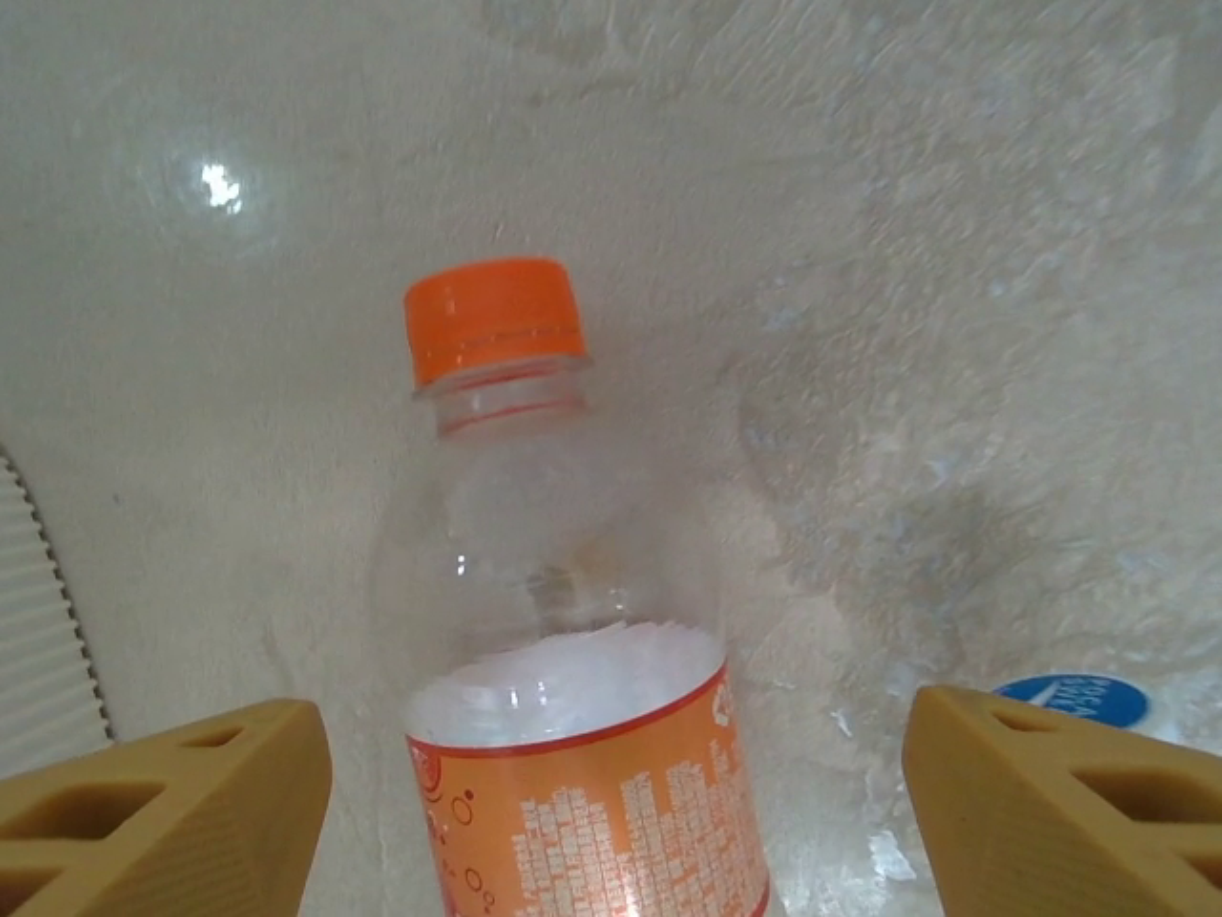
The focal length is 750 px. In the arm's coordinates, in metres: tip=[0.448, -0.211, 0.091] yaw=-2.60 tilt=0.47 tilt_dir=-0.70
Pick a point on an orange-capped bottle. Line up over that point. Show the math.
Orange-capped bottle: at (621, 663)
Where the gripper would land: (622, 694)
Gap right in the picture ≈ 0.000 m
Gap up in the picture ≈ 0.004 m
Picture right, in the arm's axes = (cos(yaw), sin(yaw)) = (cos(-2.60), sin(-2.60)) = (-0.857, -0.516)
Picture up, in the arm's axes = (-sin(yaw), cos(yaw)) = (0.516, -0.857)
Move = gap right × picture right + gap up × picture up = 0.000 × (-0.857, -0.516) + 0.004 × (0.516, -0.857) = (0.002, -0.003) m
Goal = tip + move = (0.448, -0.211) + (0.002, -0.003) = (0.450, -0.214) m
Length of the move = √(0.002² + (-0.003)²) = 0.004 m
Lined up already (within 0.02 m)? 0.004 < 0.02, so yes
